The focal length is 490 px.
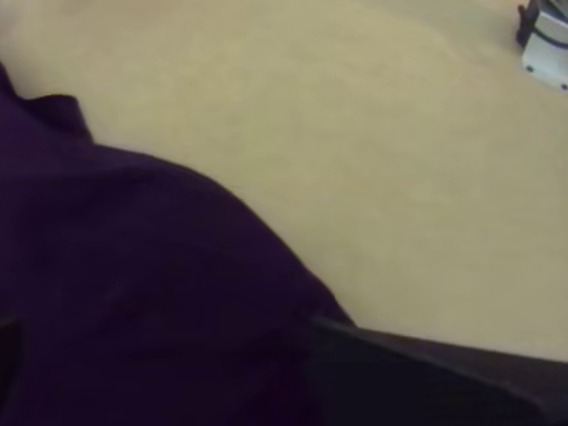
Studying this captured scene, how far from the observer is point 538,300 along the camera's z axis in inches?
10.89

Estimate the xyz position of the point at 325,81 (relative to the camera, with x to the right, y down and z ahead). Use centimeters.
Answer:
(3.4, -9.8, 36.3)

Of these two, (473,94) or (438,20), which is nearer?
(473,94)

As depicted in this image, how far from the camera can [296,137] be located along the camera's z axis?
0.326 meters

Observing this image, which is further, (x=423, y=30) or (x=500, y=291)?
(x=423, y=30)

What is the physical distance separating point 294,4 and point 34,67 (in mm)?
237

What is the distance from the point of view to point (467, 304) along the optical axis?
27.0 centimetres

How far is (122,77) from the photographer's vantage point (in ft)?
1.137

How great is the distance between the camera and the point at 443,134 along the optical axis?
0.346 meters

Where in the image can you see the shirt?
[87,259]

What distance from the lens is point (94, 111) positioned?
1.058 ft

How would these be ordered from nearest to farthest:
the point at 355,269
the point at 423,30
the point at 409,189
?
1. the point at 355,269
2. the point at 409,189
3. the point at 423,30

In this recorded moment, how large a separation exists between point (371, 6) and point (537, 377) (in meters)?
0.439

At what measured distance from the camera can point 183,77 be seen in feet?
1.149

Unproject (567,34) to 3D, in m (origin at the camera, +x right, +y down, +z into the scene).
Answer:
(0.270, -0.155, 0.374)

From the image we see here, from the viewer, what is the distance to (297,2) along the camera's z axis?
42.8 centimetres

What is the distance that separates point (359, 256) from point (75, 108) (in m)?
0.214

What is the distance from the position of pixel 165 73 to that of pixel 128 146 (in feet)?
0.259
